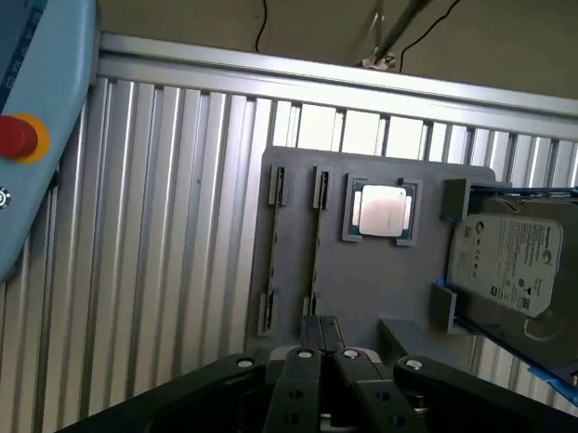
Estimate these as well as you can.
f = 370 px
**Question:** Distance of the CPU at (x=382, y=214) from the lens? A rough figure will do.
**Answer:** 31 centimetres

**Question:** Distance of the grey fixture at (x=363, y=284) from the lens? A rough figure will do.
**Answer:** 33 centimetres

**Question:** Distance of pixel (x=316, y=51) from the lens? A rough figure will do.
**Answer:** 112 centimetres

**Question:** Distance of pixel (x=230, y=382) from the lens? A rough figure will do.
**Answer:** 9 centimetres

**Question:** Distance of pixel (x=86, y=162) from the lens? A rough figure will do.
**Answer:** 32 centimetres

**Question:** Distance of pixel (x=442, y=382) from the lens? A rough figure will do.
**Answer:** 9 centimetres

